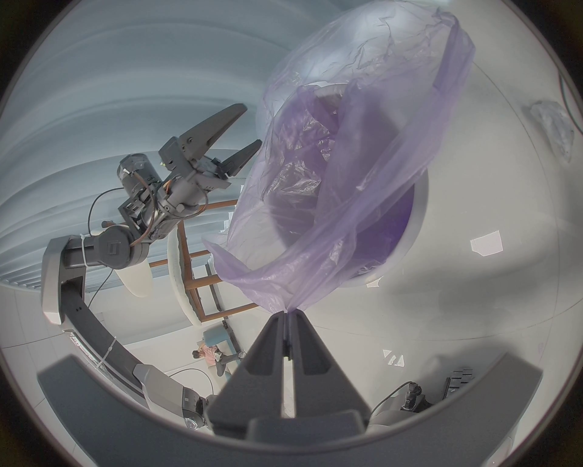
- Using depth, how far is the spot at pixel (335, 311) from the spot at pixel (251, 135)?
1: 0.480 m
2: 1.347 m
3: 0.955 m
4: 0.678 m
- 4: 0.678 m
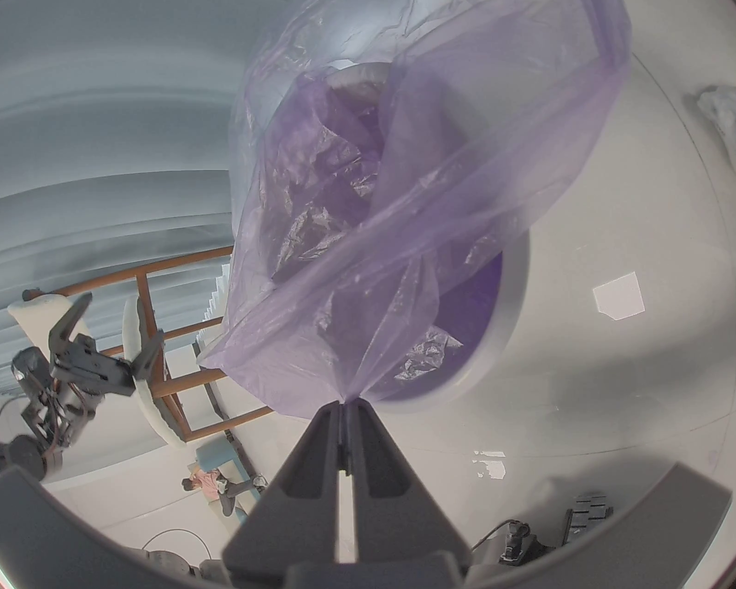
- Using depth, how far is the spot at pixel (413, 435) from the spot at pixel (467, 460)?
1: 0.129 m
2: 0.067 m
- 1: 0.129 m
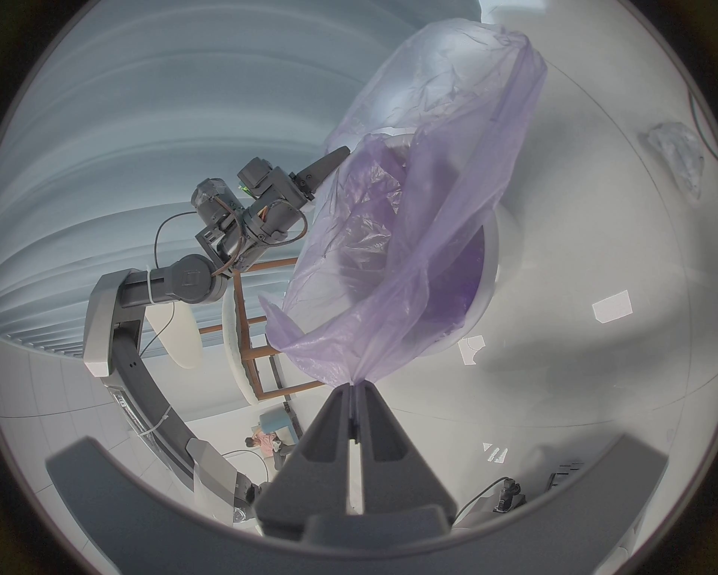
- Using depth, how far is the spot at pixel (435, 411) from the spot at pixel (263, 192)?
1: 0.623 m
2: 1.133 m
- 1: 0.623 m
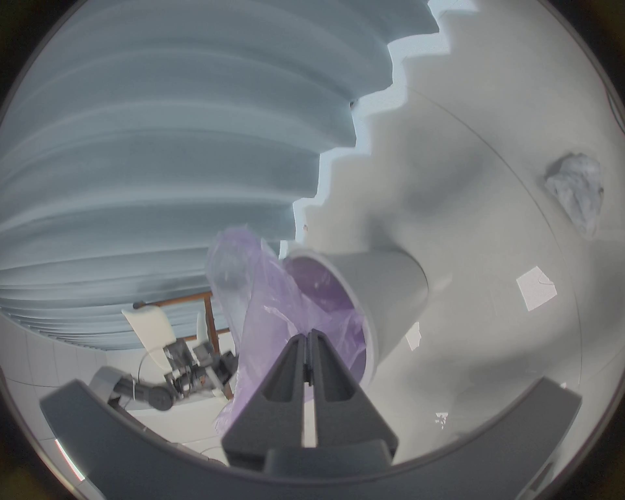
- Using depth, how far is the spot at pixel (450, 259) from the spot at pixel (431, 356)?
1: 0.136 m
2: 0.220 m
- 2: 0.220 m
